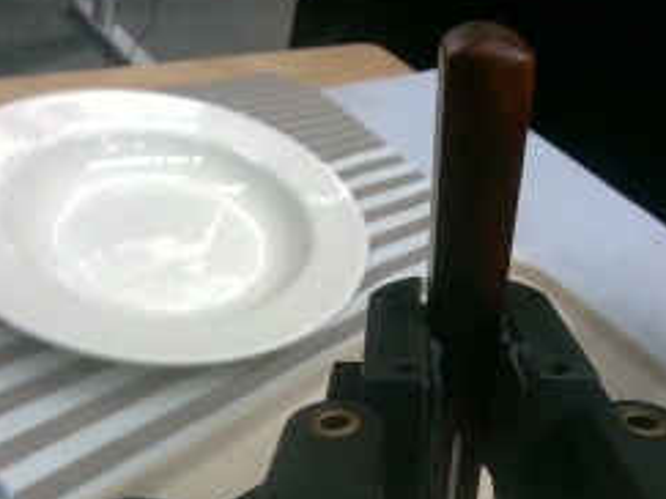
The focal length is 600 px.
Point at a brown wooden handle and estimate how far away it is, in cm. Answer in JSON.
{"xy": [483, 56], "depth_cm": 7.2}
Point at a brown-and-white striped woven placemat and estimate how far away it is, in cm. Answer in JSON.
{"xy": [75, 420], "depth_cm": 24.9}
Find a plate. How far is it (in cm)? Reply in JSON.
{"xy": [143, 228], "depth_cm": 32.8}
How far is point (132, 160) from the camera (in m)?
0.350
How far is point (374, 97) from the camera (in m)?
0.552
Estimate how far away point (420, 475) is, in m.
0.079
